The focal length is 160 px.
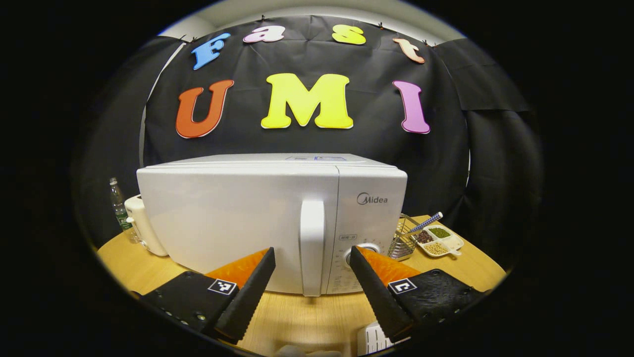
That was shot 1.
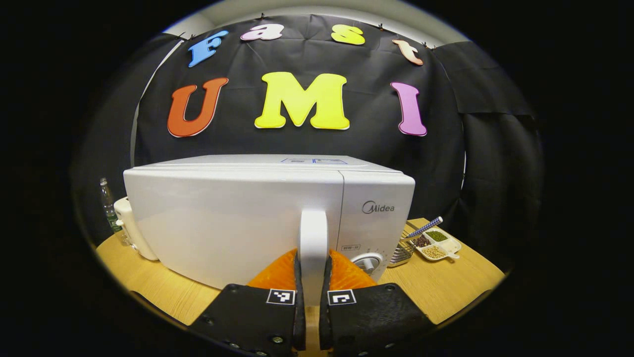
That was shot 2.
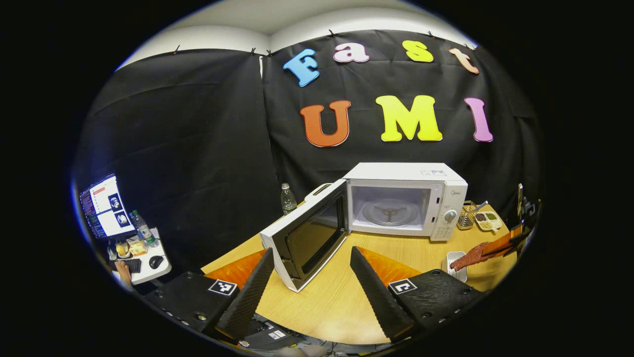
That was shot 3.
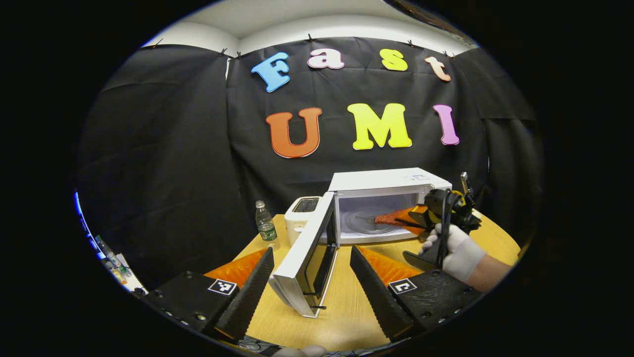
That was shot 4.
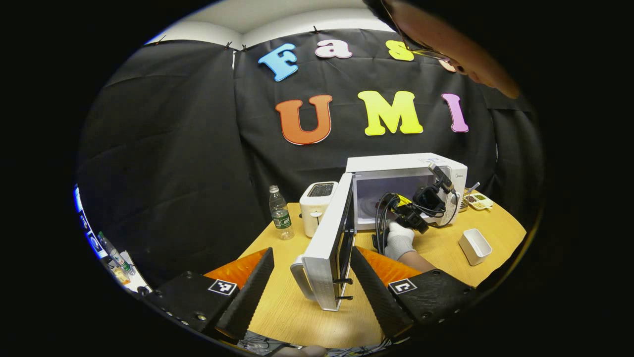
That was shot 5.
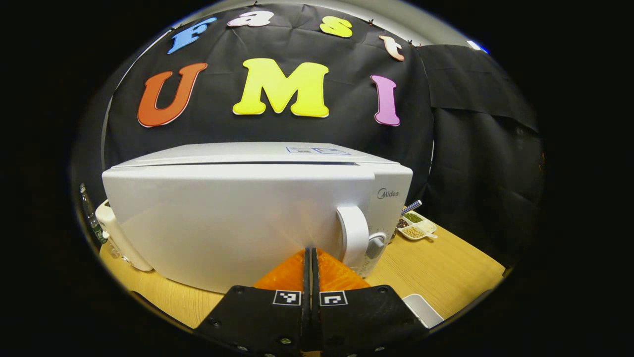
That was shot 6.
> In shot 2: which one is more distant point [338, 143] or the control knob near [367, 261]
Point [338, 143]
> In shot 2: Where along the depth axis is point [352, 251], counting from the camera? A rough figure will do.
5 inches
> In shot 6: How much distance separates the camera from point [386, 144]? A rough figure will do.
25 inches
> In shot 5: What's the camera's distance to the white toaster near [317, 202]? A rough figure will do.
18 inches
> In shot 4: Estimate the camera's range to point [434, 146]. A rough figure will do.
28 inches
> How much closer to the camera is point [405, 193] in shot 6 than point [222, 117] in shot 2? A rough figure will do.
12 inches
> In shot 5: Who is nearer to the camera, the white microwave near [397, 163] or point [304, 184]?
The white microwave near [397, 163]
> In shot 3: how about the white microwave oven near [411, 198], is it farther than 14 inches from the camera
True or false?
True
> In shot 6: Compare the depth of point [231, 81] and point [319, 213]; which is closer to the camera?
Point [319, 213]
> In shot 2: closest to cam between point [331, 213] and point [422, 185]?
Point [331, 213]
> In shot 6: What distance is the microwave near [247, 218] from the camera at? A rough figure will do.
4 inches
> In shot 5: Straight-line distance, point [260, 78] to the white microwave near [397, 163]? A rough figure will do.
35 inches
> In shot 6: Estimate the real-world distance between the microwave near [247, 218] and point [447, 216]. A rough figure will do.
37 inches
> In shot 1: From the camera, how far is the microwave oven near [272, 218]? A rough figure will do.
6 inches
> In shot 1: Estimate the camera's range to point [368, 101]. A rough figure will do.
21 inches
